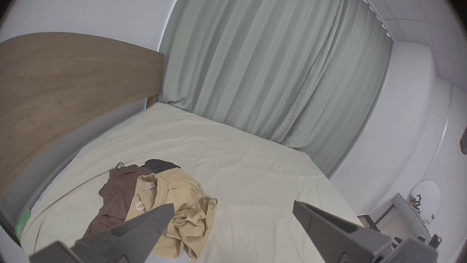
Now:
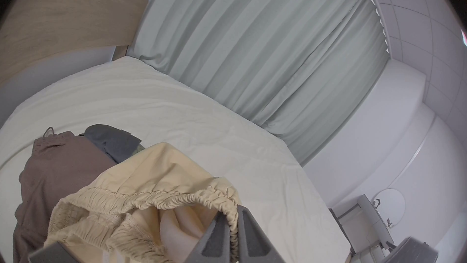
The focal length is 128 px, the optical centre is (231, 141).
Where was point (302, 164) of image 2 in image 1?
[329, 173]
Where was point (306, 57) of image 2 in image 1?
[308, 71]
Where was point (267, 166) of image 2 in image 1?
[282, 178]
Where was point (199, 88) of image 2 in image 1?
[220, 120]
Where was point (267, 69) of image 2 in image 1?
[275, 92]
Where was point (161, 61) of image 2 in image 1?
[185, 102]
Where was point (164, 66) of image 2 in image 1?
[188, 106]
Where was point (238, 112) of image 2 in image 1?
[257, 134]
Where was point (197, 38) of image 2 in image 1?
[210, 79]
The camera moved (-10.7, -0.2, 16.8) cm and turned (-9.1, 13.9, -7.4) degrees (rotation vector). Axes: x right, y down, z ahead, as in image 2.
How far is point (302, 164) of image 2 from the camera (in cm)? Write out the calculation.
Same point in image 1: (329, 173)
Lens distortion: too large to triangulate
Depth ≈ 205.4 cm
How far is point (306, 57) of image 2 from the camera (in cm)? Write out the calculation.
Same point in image 1: (308, 71)
Lens distortion: too large to triangulate
Depth ≈ 103.1 cm
